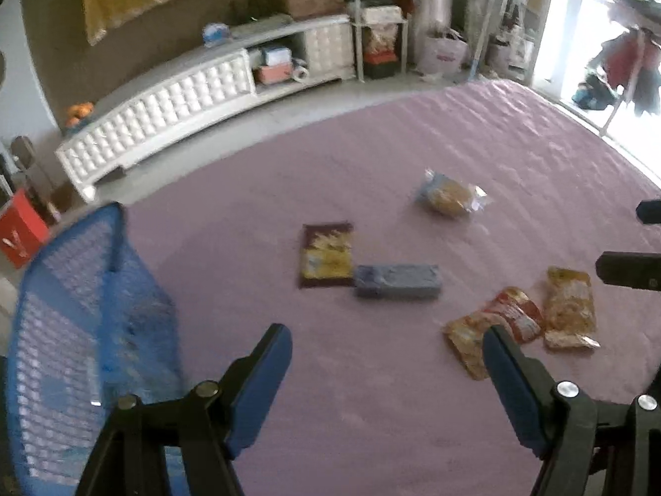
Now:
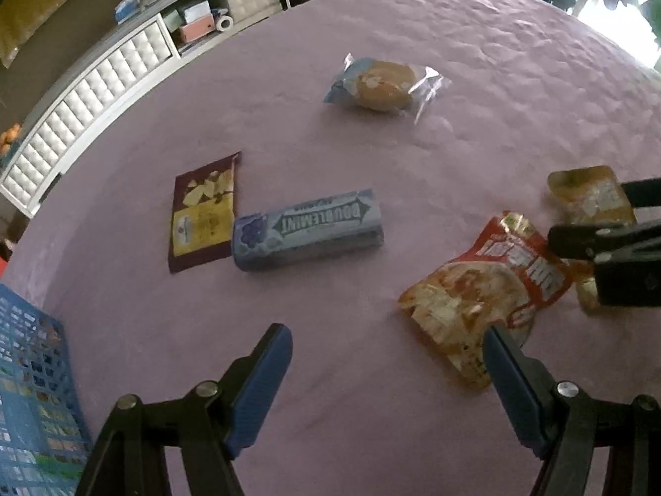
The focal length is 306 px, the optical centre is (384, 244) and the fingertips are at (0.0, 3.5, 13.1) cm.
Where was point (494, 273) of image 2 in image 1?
[496, 320]
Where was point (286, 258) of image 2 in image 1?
[386, 293]
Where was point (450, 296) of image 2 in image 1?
[469, 329]
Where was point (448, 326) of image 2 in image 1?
[466, 344]
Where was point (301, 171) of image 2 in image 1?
[395, 244]
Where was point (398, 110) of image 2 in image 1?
[457, 216]
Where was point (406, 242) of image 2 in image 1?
[453, 297]
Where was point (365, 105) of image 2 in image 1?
[437, 209]
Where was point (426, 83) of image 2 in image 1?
[477, 202]
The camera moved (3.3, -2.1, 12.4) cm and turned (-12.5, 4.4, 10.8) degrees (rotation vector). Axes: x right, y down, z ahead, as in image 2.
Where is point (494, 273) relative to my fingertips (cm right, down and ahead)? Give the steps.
Same point in image 1: (496, 320)
Lens distortion: too large to triangulate
Depth by eye ~ 14.3 cm
Right of the camera ~ 5.4 cm
Down from the camera ~ 1.4 cm
From the fingertips = (right, down, depth) - fingertips = (5.4, 1.4, 14.3) - (0.0, 3.5, 13.1) = (5.4, -2.1, 1.2) cm
If I closed now, would that point be between the fingertips? no
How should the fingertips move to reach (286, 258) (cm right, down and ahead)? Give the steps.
Same point in image 1: (386, 293)
Lens distortion: small
Without the rotation = (386, 293) rotated by (12.5, -4.4, -10.8) degrees = (365, 227)
Disparity in x = 365 - 286 = 79 px
Pixels from centre = 365 - 384 = -19 px
Depth = (focal length * move right - pixels from centre * move ahead) / disparity = (306 * 3.3 - (-19) * 12.4) / 79 = (1009.8 - (-235.6)) / 79 = 1245.4 / 79 = 15.8 cm
Right of the camera ~ -5.3 cm
Down from the camera ~ 0.8 cm
From the fingertips = (right, down, depth) - fingertips = (-5.3, 0.8, 15.8) - (0.0, 3.5, 13.1) = (-5.3, -2.7, 2.7) cm
If I closed now, would that point be between the fingertips? no
